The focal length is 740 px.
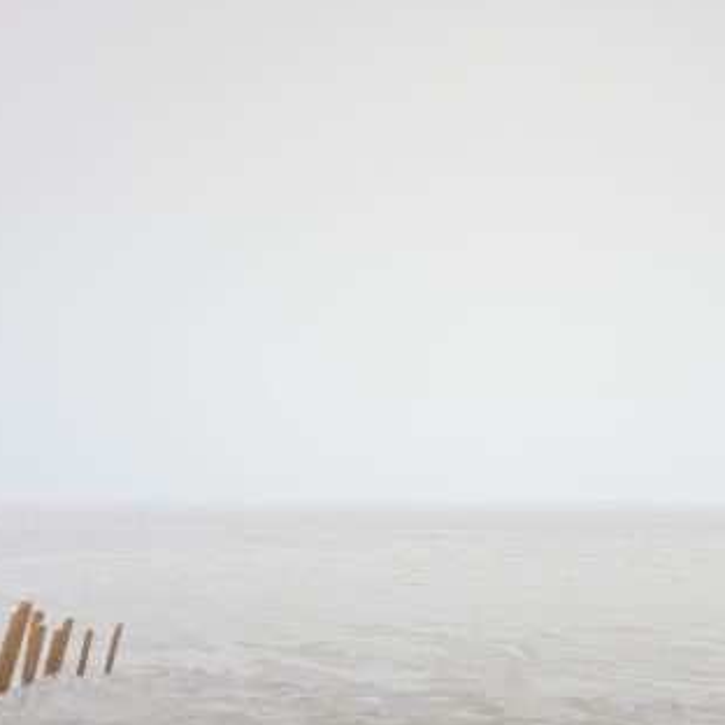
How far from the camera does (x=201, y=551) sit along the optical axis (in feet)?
296

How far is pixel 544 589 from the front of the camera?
49357mm

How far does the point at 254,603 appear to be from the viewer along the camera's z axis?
45.7 metres

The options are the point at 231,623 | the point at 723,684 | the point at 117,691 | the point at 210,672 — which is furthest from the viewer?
the point at 231,623

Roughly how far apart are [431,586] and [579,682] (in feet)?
91.4

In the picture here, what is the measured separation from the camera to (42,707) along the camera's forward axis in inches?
878

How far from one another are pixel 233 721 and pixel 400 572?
41.3 m

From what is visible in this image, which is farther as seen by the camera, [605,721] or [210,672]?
[210,672]

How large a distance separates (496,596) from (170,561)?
39495 millimetres

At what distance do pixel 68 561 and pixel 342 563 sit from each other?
25395 millimetres

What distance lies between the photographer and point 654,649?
29.1 metres

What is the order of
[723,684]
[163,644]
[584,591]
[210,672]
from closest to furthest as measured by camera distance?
[723,684] → [210,672] → [163,644] → [584,591]

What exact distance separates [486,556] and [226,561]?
80.4ft

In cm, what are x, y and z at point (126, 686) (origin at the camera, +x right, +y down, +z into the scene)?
(-645, 927, 2648)

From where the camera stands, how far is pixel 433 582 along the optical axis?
54.8 metres

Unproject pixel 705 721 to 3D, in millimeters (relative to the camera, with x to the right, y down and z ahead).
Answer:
(8989, 9018, 19723)

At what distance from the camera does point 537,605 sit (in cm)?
4196

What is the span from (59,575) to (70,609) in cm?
2157

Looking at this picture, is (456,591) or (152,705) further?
(456,591)

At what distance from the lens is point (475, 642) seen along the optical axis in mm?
31753

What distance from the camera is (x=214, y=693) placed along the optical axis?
82.3ft

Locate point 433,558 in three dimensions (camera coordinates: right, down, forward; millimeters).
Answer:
(7966, 18087, 75967)

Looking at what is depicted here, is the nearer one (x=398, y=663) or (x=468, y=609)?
(x=398, y=663)
